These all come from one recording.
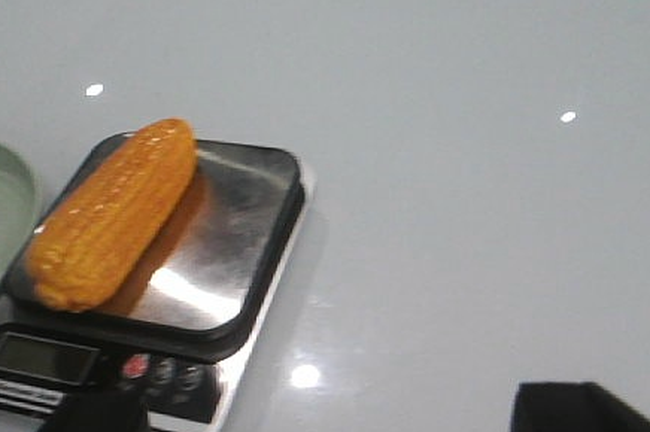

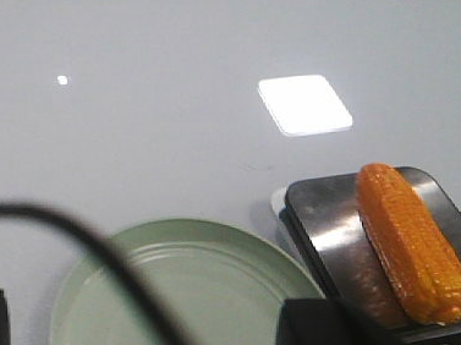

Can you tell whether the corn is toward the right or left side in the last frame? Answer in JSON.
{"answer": "right"}
